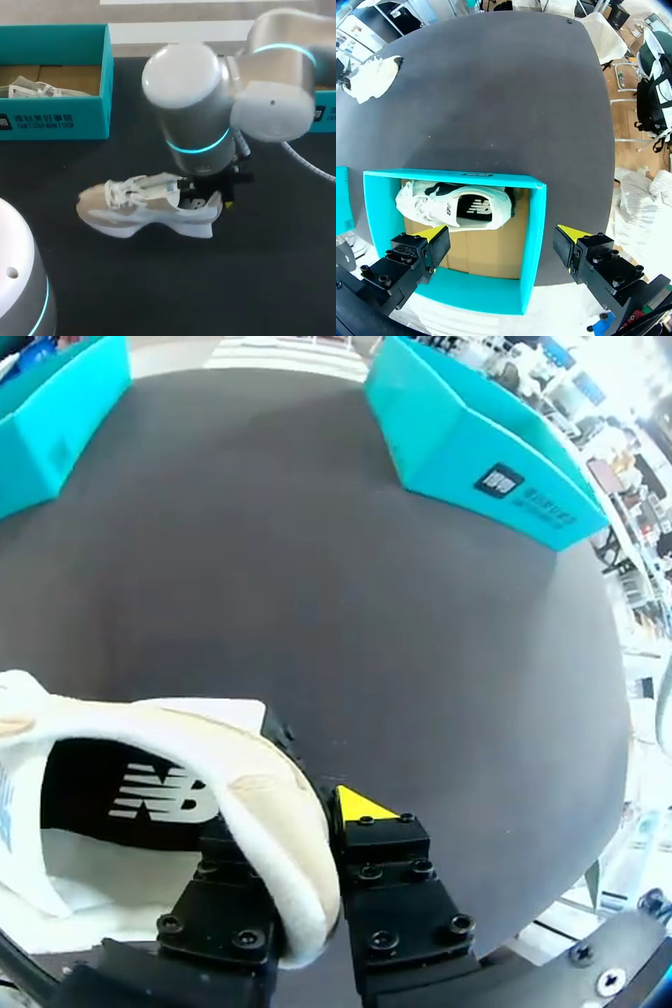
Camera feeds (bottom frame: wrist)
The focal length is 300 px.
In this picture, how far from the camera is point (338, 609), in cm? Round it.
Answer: About 24 cm.
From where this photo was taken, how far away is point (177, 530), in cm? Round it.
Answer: Its depth is about 21 cm.
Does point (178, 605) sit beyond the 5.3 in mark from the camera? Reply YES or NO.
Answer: YES
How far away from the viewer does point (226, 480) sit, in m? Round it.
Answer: 0.23 m.
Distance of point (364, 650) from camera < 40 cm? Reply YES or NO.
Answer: YES
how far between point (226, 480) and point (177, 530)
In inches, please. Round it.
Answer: Roughly 3 in in a straight line.
